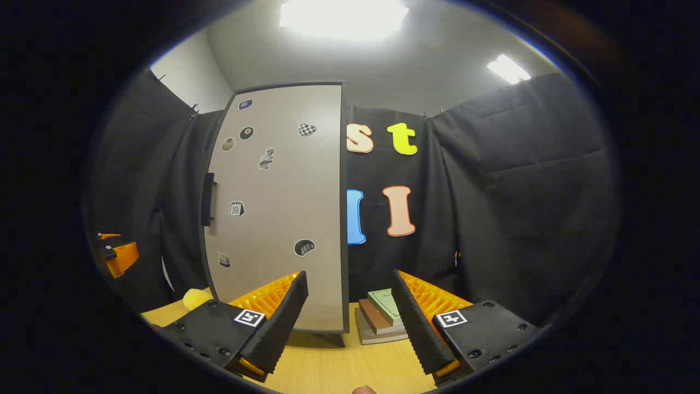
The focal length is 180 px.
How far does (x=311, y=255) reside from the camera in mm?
352

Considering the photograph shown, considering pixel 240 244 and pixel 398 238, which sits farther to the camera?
pixel 398 238

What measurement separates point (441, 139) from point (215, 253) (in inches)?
45.18

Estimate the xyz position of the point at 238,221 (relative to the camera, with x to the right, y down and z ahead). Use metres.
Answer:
(-0.265, 0.056, 0.345)

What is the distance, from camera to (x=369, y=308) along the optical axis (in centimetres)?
56.4

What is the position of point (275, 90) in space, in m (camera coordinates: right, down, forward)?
(-0.232, -0.384, 0.390)

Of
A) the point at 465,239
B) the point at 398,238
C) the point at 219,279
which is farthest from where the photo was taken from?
the point at 398,238

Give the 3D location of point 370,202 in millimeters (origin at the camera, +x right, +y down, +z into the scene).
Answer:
(108, 11, 947)

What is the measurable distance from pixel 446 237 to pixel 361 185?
55.7 cm

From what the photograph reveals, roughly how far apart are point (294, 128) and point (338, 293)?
45.8cm

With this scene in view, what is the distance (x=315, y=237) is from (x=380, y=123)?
1.029 metres

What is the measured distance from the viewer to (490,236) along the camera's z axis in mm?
565

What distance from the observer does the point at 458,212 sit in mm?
707

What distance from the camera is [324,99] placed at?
39.6cm

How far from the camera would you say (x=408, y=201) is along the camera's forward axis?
3.072 feet

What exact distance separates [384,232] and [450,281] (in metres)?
0.482

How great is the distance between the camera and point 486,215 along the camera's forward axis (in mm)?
597

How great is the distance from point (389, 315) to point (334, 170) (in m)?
0.526

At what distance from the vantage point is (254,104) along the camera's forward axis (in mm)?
379

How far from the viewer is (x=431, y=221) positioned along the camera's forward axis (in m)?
0.816

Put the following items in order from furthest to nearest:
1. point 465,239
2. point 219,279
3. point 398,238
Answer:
point 398,238, point 465,239, point 219,279

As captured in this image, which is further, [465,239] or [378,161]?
[378,161]
